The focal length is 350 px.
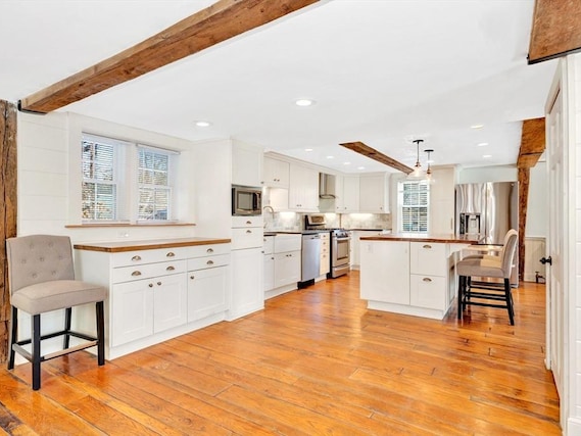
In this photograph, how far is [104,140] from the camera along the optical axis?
3526 mm

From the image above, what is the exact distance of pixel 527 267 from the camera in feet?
21.2

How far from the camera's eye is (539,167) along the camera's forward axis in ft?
21.8

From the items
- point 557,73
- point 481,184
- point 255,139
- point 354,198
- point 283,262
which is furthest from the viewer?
point 354,198

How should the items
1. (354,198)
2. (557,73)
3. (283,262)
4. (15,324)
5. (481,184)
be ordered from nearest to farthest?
1. (557,73)
2. (15,324)
3. (283,262)
4. (481,184)
5. (354,198)

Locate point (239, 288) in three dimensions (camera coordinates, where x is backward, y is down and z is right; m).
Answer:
(-4.21, 0.85, -0.62)

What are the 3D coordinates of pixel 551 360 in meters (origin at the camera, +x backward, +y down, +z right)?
(-2.72, 1.08, 1.97)

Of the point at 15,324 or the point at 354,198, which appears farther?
the point at 354,198

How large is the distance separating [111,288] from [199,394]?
3.89ft

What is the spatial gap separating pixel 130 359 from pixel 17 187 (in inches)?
67.4

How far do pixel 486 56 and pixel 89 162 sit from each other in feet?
11.3

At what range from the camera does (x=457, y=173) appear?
7.20m

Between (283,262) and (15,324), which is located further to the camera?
(283,262)

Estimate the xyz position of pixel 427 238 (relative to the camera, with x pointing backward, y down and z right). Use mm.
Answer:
(-4205, 241, 1610)

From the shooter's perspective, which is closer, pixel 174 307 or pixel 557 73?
pixel 557 73

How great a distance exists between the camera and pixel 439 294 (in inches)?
160

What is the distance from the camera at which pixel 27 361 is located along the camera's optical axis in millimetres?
2843

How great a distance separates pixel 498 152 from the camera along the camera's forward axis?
224 inches

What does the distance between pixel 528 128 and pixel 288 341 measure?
3564mm

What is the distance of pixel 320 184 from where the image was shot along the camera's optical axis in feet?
24.3

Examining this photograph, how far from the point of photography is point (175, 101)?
2860 millimetres

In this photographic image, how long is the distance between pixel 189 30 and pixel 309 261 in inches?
186

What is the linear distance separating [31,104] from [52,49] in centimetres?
100
